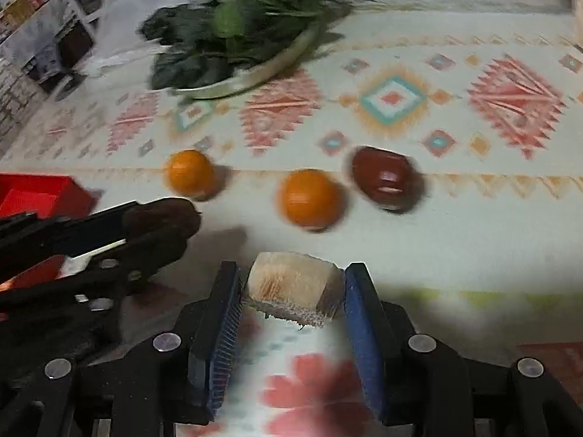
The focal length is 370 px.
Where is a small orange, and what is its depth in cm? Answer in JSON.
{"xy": [310, 199], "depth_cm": 19.1}
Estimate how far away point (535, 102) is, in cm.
20.8
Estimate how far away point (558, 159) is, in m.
0.18
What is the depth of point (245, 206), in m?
0.24
